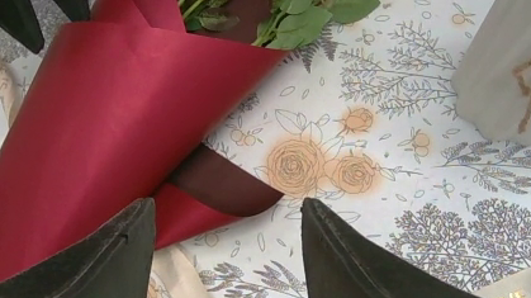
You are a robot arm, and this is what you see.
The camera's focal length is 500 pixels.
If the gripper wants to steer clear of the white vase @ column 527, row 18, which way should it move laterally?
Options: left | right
left
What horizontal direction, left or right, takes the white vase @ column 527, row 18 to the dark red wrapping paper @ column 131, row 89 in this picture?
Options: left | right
left
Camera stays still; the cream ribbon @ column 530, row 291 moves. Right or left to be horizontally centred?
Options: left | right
left
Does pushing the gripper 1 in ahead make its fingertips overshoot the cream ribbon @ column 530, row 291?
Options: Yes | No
No
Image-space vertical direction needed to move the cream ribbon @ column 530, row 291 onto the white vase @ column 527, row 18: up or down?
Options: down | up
up
